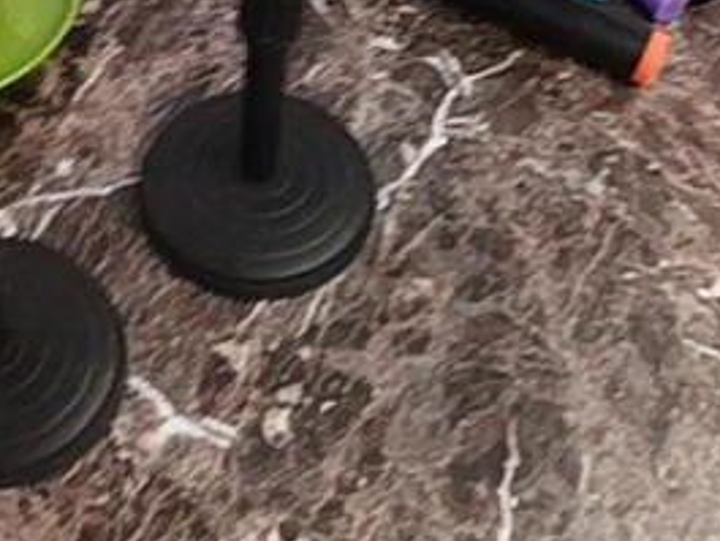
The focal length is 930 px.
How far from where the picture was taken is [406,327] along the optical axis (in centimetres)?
40.7

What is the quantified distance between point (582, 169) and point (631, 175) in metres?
0.027

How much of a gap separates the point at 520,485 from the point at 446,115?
0.196m

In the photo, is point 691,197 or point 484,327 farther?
point 691,197

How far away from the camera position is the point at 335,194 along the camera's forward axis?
417 millimetres

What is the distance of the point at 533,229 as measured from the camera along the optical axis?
44.1 centimetres

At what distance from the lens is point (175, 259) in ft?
1.319

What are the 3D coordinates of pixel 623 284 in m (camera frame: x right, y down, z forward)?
(0.125, 0.007, 0.432)

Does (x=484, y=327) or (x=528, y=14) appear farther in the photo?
(x=528, y=14)

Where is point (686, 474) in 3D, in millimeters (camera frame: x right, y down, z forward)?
(140, 90, 382)

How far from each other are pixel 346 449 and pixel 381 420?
0.80 inches

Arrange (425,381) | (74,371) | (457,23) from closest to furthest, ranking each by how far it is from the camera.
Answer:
(74,371), (425,381), (457,23)

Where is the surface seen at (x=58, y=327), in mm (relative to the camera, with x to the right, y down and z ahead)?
(-123, 24, 367)

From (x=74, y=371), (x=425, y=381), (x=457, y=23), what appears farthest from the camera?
(x=457, y=23)

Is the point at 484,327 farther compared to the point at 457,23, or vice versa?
the point at 457,23

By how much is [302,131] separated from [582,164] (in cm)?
14.5

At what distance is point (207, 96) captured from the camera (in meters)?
0.459

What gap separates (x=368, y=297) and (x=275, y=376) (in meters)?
0.056

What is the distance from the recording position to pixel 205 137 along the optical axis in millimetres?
425

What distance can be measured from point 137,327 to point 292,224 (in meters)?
0.080

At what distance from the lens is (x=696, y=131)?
0.490m

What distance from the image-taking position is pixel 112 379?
36.3 cm

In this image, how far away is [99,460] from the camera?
35.9 centimetres
